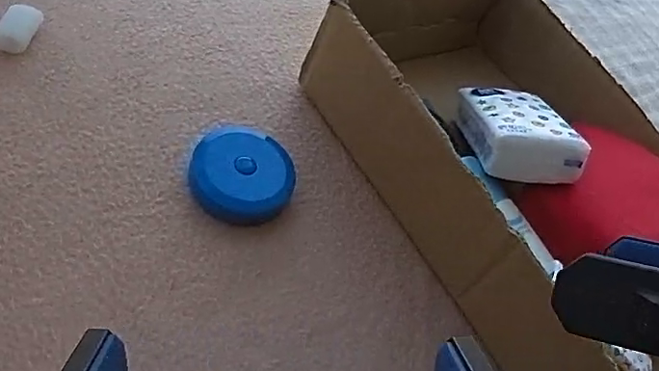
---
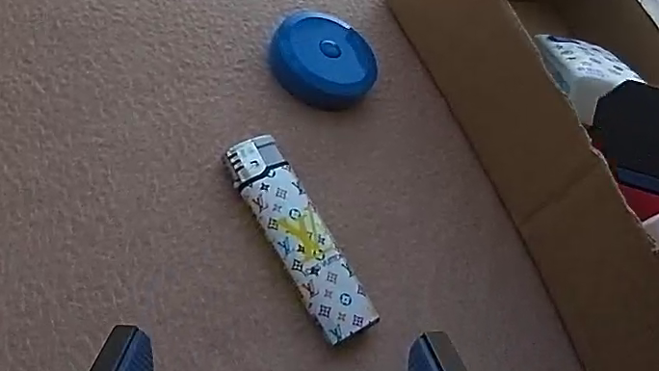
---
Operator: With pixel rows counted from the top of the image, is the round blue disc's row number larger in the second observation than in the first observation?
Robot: no
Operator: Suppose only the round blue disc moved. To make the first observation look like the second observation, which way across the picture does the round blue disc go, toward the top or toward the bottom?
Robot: toward the top
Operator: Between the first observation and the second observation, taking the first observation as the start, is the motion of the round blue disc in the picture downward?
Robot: no
